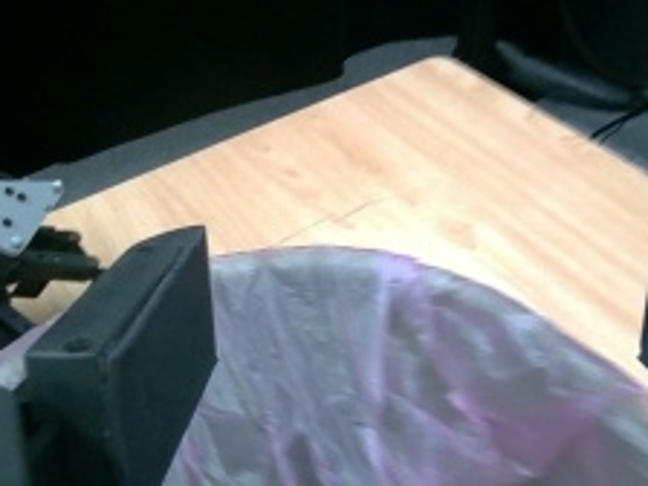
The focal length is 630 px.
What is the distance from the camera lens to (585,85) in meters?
1.690

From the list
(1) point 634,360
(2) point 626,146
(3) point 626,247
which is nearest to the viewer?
(1) point 634,360

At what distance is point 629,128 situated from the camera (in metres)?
1.642

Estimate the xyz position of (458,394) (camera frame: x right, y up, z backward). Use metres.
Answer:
(0.043, -0.049, -0.201)

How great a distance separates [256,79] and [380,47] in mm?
409

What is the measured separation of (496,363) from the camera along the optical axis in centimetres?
19.1

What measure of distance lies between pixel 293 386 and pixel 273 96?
1.525 meters

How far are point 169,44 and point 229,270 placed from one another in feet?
4.419

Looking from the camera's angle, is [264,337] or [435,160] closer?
[264,337]

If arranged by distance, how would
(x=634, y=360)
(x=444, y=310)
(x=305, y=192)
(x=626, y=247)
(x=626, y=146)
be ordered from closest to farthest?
(x=444, y=310) < (x=634, y=360) < (x=626, y=247) < (x=305, y=192) < (x=626, y=146)

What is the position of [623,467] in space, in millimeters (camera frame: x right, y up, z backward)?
(77, -58, -158)

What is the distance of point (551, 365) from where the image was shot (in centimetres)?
17.8

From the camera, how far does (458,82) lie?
65.3cm

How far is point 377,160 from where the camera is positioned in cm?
57.0

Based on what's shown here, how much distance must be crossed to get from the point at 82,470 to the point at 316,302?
0.479ft

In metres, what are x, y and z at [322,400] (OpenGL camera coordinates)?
(0.000, -0.055, -0.223)

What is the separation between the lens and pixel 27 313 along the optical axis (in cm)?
47.7

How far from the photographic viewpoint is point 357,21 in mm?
1678

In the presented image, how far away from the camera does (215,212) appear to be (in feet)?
1.761

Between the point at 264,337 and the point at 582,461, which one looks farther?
the point at 264,337

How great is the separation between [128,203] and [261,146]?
0.131 m

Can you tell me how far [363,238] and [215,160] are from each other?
6.85 inches

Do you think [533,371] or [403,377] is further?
[403,377]
